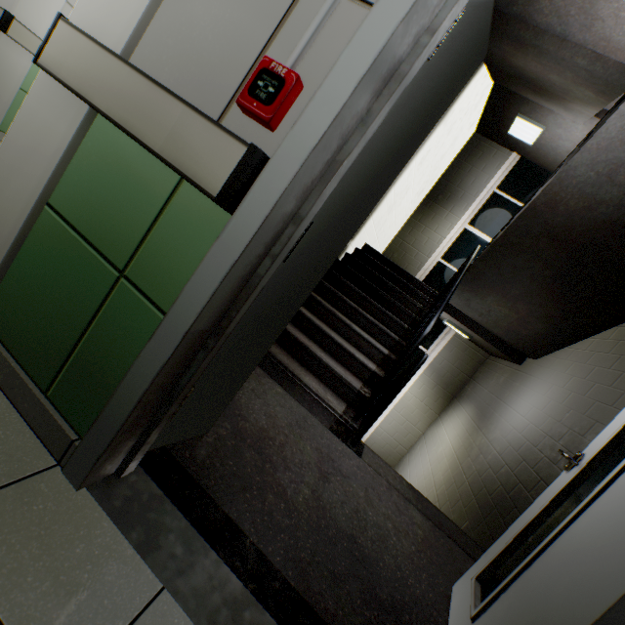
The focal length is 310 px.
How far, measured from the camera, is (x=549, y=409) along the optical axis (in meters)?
3.30

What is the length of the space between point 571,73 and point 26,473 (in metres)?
4.52

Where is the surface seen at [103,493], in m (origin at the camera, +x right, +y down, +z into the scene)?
(-0.68, 0.58, 1.01)

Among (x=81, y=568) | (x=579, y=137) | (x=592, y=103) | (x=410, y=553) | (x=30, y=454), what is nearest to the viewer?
(x=81, y=568)

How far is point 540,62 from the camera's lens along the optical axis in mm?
2938

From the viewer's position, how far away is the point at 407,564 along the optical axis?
5.53 ft

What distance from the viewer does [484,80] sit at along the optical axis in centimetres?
470

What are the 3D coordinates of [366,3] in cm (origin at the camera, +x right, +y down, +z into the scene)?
(14, -80, 81)

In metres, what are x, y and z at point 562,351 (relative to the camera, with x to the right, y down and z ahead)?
(3.13, 0.48, 3.92)

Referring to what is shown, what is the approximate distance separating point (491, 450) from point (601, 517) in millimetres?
2976

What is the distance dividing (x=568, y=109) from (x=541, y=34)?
2.39m

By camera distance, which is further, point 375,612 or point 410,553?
point 410,553

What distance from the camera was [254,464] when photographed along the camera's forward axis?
159 centimetres

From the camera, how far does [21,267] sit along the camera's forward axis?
1.11 metres

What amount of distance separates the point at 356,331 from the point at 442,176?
5.04 meters

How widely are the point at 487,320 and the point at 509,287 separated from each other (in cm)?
76

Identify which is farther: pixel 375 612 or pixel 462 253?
pixel 462 253

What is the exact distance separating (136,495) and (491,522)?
3154 millimetres

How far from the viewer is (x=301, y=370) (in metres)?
2.73

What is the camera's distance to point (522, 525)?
5.06 ft

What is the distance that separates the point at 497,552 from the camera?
156cm

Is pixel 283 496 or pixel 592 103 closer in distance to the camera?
pixel 283 496

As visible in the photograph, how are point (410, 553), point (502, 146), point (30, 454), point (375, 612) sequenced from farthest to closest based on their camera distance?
point (502, 146)
point (410, 553)
point (375, 612)
point (30, 454)
